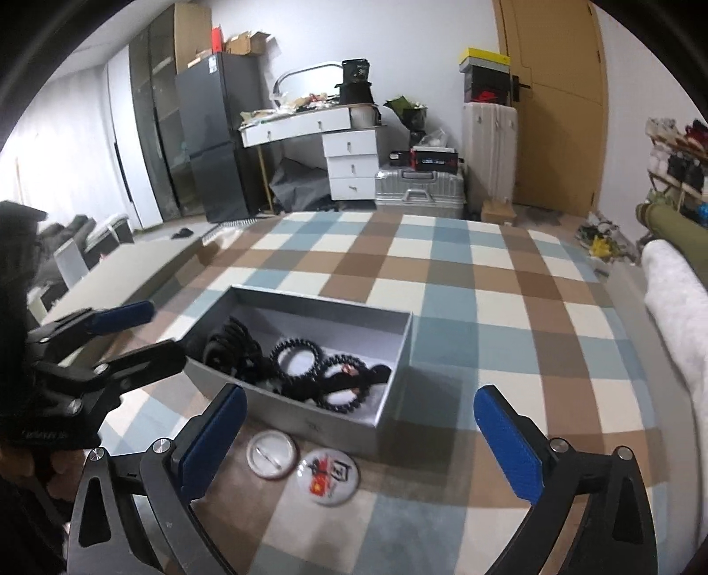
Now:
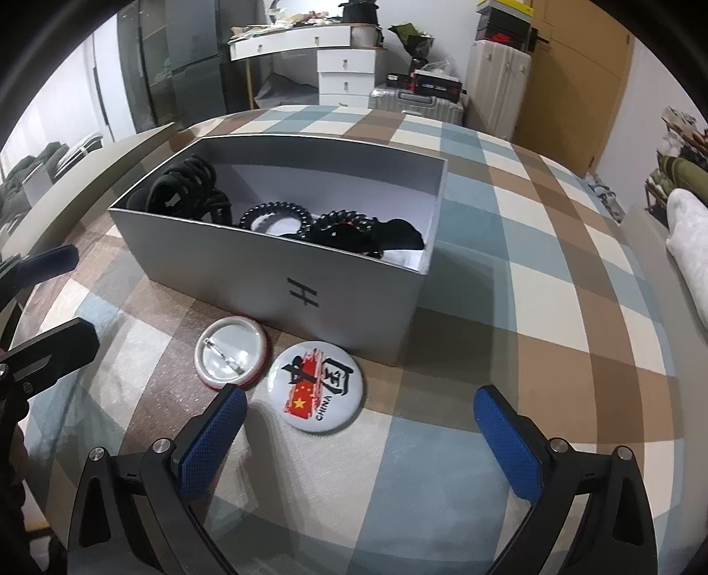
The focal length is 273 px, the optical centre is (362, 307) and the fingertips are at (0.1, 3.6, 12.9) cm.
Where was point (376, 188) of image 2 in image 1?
[365, 331]
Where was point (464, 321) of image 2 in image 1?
[431, 427]
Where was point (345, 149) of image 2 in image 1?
[339, 308]
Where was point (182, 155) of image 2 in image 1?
[219, 305]
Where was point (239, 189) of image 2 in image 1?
[265, 325]
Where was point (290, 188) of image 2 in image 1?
[303, 328]
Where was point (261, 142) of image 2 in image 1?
[277, 298]
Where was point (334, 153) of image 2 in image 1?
[332, 310]
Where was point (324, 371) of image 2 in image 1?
[333, 468]
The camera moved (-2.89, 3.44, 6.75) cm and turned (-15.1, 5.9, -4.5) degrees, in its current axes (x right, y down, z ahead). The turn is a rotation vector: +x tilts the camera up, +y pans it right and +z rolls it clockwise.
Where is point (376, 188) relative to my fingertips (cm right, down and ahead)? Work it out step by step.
Match in image 1: (365, 331)
Lens distortion: too large to triangulate
Depth ≈ 15.7 cm
Right of the camera ≈ 0.9 cm
Down from the camera ≈ -7.4 cm
Offset = (right, down, depth) - fingertips = (0.9, -7.4, 15.7) - (0.1, 3.6, 12.9) = (0.8, -11.0, 2.8) cm
Between the fingers? no
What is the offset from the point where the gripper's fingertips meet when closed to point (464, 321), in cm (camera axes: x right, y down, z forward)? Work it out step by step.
Match in image 1: (431, 427)
Lens distortion: small
Without the rotation = (431, 427) rotated by (15.1, -5.9, 4.5) degrees = (392, 351)
Parallax in x = 392 - 464 = -72 px
Pixels from centre = 392 - 362 = 30 px
Depth = (focal length × move right - pixels from centre × move ahead) / parallax = (273 × (-2.89) - 30 × 6.75) / (-72) = (-788.97 - 202.5) / (-72) = -991.47 / (-72) = 13.8 cm
Right of the camera ≈ 5.4 cm
Down from the camera ≈ 0.7 cm
Offset = (right, down, depth) - fingertips = (5.4, 0.7, 13.8) - (0.1, 3.6, 12.9) = (5.3, -2.9, 0.9) cm
Between the fingers? no
